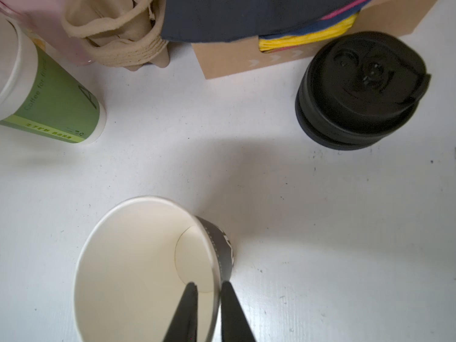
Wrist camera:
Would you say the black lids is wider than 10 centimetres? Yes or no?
no
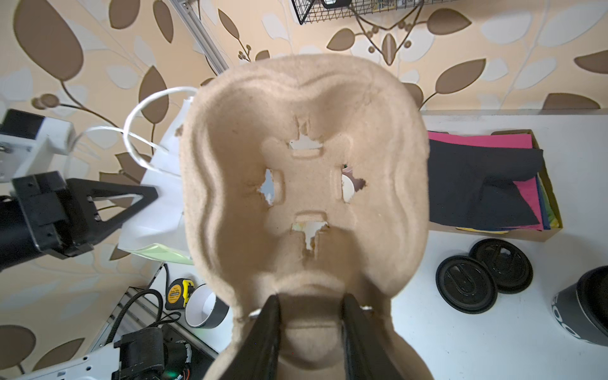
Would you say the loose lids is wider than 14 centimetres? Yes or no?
no
